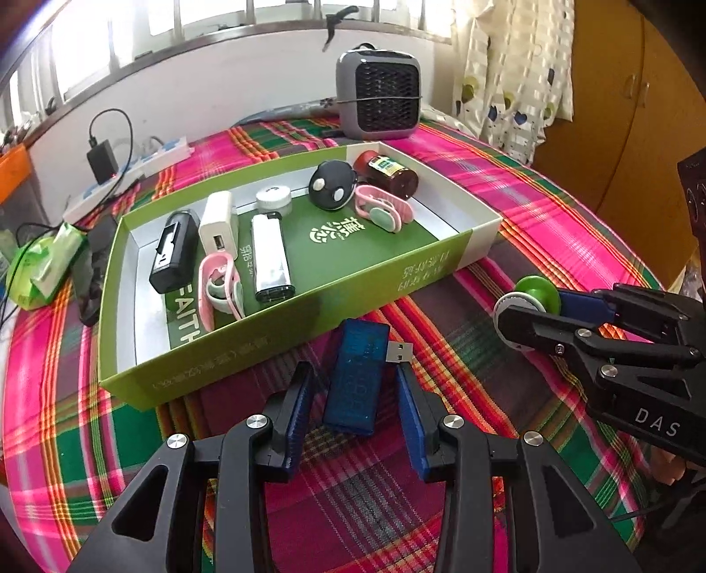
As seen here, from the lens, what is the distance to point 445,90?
0.53 m

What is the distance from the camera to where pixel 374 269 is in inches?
4.62

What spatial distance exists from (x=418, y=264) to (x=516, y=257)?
0.353 ft

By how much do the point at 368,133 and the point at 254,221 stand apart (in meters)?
0.22

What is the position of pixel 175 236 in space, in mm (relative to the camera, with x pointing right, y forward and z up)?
(-115, 146, 41)

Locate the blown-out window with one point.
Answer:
[264, 17]

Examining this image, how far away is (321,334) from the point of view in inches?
5.53

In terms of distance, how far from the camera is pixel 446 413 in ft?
0.28

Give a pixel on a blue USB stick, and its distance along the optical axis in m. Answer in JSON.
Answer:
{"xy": [357, 378], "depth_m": 0.113}

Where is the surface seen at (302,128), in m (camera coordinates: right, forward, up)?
(-0.081, 0.377, 0.280)

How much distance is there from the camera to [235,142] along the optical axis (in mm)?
352

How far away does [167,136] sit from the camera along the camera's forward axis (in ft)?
1.20

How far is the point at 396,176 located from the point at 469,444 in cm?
19.0

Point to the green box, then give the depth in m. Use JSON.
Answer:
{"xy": [282, 334], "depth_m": 0.117}

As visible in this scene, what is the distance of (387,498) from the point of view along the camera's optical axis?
9.1 cm

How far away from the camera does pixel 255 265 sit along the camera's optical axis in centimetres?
15.1

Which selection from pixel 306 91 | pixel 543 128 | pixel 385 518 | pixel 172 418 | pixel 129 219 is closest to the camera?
pixel 385 518

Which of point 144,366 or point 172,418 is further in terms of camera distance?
point 172,418

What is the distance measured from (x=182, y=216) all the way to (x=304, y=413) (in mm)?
163

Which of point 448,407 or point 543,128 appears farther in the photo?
point 543,128
